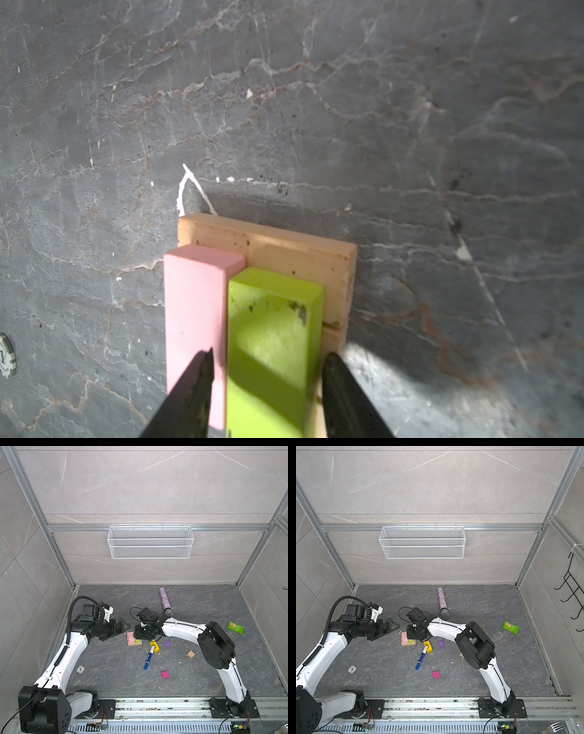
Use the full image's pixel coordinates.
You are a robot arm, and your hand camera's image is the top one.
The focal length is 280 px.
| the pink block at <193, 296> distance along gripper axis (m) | 0.017 |
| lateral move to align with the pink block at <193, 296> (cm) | left 2.6 |
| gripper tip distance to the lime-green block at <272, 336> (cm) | 1.3 |
